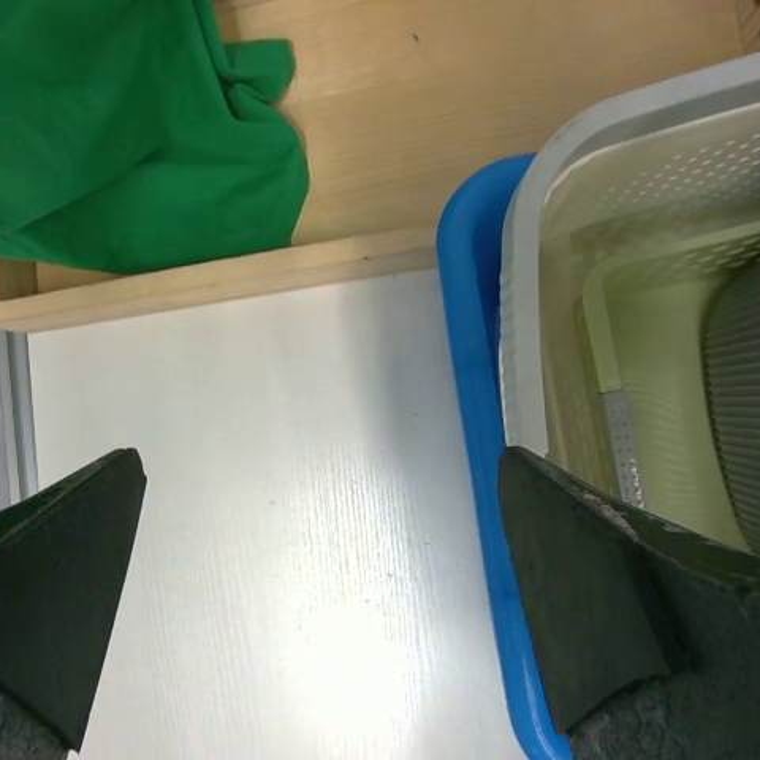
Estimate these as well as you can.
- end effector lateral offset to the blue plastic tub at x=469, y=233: Right: 7.4cm.
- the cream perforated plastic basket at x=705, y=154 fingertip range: 20.2cm.
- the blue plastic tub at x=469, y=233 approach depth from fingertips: 17.0cm.
